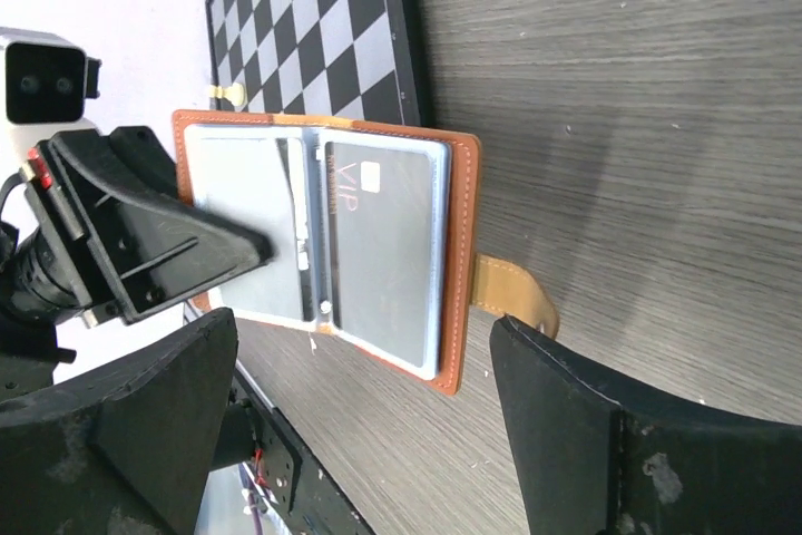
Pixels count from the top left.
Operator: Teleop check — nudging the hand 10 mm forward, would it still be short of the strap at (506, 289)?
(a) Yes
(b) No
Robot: (a) Yes
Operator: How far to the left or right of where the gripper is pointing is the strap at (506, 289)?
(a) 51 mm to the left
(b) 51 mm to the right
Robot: (b) 51 mm to the right
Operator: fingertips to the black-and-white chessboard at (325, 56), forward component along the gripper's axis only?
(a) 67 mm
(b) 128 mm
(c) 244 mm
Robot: (c) 244 mm
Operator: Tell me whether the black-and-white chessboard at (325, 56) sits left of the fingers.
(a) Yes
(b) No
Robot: (a) Yes
